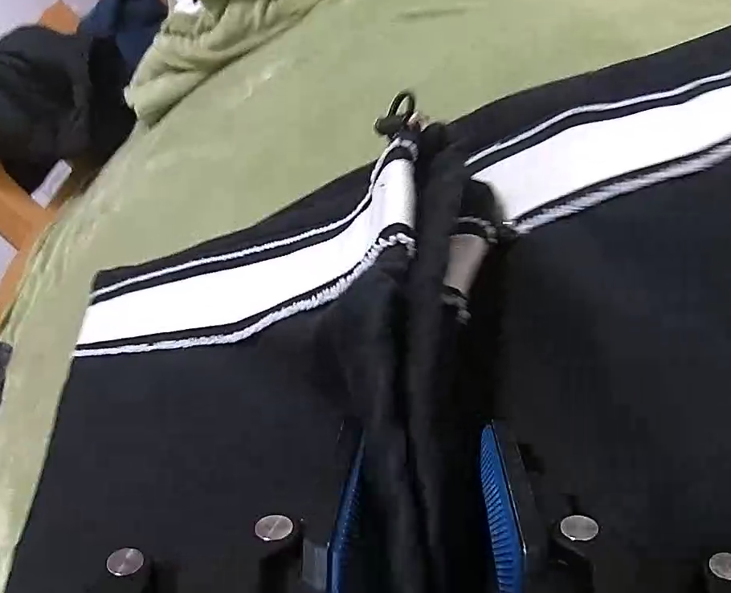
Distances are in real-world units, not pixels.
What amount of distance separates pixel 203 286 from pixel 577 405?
184 mm

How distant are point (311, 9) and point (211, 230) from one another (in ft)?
1.479

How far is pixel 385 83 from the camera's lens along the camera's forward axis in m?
0.317

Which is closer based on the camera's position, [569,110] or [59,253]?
[569,110]

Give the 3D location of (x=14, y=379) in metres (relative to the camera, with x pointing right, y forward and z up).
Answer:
(-0.469, 0.527, -0.104)

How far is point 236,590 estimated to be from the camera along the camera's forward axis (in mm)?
64

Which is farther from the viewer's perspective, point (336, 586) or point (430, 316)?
point (430, 316)

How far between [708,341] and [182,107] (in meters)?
0.785

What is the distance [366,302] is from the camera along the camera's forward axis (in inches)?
5.21

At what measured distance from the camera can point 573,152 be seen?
16.0 cm

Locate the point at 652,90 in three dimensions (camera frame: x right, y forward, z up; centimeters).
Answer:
(10.5, 15.1, 7.9)

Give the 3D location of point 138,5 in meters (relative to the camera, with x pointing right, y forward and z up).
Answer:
(-0.519, 0.872, 0.636)

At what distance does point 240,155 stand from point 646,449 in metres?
0.373

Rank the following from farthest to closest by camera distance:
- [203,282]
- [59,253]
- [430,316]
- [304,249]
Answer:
[59,253] > [203,282] > [304,249] > [430,316]

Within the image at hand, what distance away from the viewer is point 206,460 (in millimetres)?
180

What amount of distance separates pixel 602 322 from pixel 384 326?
6.0 centimetres

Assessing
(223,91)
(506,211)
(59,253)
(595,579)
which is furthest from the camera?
(59,253)

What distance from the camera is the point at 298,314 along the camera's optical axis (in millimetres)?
191

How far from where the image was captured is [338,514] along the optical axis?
0.085 m

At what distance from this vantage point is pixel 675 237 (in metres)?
0.123

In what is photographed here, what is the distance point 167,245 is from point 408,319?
0.306 m

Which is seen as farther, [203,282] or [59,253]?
[59,253]

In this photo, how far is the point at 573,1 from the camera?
257 mm
